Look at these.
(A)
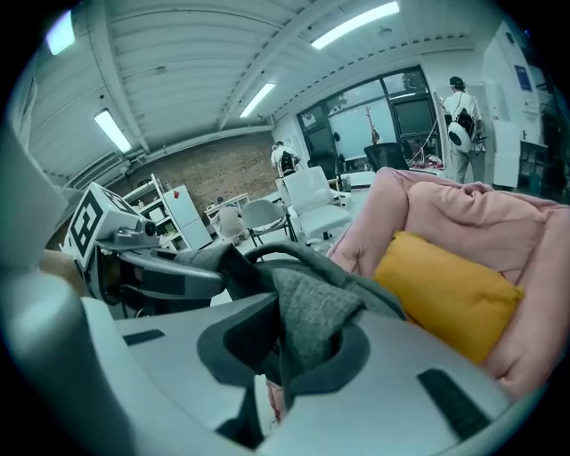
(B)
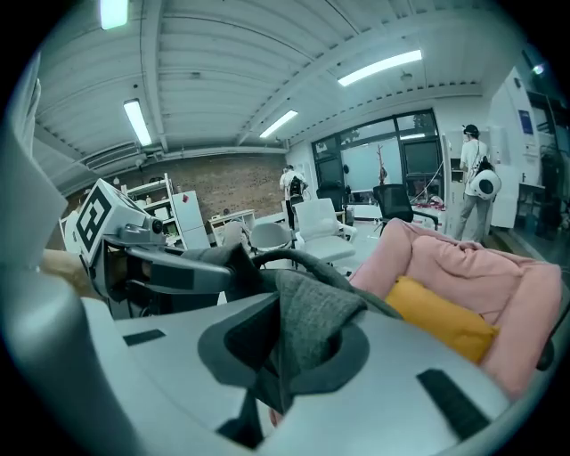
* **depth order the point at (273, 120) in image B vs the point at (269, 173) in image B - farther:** the point at (269, 173) in image B
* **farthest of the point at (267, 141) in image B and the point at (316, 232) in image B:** the point at (267, 141) in image B
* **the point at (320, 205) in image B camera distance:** 156 cm
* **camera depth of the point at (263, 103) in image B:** 213 cm
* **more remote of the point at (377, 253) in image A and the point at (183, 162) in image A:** the point at (183, 162) in image A
